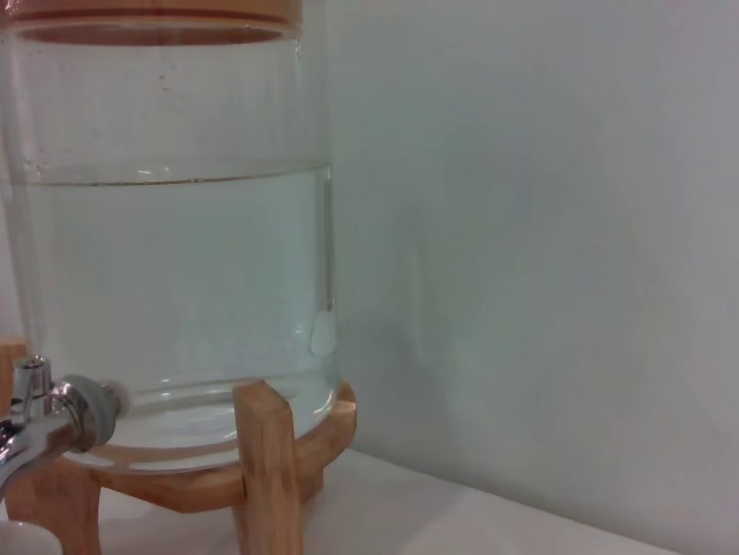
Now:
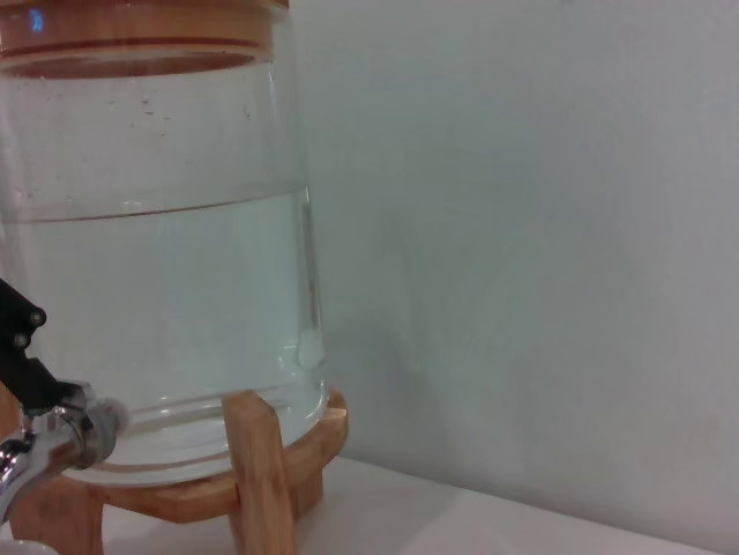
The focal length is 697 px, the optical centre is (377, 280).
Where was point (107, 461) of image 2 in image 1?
[107, 445]
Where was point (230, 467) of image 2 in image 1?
[237, 458]
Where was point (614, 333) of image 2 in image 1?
[633, 337]
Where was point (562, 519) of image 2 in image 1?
[568, 523]
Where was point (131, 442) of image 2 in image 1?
[131, 425]
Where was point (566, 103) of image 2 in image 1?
[597, 97]
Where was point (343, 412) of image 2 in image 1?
[352, 405]
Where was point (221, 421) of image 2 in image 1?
[227, 409]
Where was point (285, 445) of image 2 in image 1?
[296, 439]
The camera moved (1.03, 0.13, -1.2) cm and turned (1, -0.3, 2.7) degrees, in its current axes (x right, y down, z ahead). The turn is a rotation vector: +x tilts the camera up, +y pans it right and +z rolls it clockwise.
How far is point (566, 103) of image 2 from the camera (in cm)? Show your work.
In image 1: (597, 97)
Lens distortion: small
Without the rotation = (597, 97) rotated by (-1, 0.3, -2.7) degrees = (591, 99)
Shift in x = 591 − 566 = 25 px
Pixels from centre = 591 − 377 = 214 px
Depth = (focal length × move right − pixels from centre × move ahead) ÷ shift = (697 × 1.03 − 214 × (-1.2)) ÷ 25 = (717.91 − (-256.8)) ÷ 25 = 974.71 ÷ 25 = 39.0 cm
